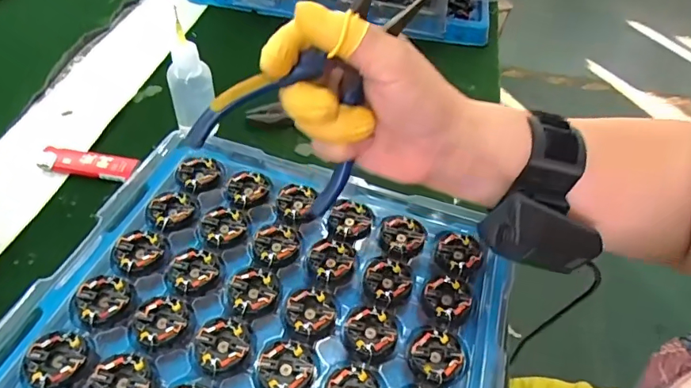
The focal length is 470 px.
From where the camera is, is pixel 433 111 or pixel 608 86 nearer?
pixel 433 111

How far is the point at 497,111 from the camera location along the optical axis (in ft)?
0.89

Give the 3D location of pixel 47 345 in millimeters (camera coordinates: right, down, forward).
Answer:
(-164, 84, 260)

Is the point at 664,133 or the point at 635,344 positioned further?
the point at 635,344

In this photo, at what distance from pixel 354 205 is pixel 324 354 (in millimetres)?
111

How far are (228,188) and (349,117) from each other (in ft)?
0.44

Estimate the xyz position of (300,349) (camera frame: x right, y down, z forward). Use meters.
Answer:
(-0.026, 0.089, 0.271)

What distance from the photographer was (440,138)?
9.72 inches

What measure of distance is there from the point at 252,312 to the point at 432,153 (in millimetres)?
144

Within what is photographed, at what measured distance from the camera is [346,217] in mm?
340

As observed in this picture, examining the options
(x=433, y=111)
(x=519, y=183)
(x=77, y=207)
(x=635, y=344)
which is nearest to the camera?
(x=433, y=111)

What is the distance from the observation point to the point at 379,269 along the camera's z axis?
0.31 meters

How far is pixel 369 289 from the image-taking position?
303 mm

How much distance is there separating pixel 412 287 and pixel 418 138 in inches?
4.17

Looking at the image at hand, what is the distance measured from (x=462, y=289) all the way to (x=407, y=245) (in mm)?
46

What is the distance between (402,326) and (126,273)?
0.18 m

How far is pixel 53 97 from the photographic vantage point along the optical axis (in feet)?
1.47

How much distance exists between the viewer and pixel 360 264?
315 millimetres

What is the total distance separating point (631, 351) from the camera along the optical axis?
1186mm

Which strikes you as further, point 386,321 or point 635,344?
point 635,344

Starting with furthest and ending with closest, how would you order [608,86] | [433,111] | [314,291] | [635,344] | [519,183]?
[608,86]
[635,344]
[314,291]
[519,183]
[433,111]

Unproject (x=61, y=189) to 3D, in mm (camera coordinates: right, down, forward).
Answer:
(-227, -3, 378)

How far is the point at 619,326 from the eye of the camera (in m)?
1.18
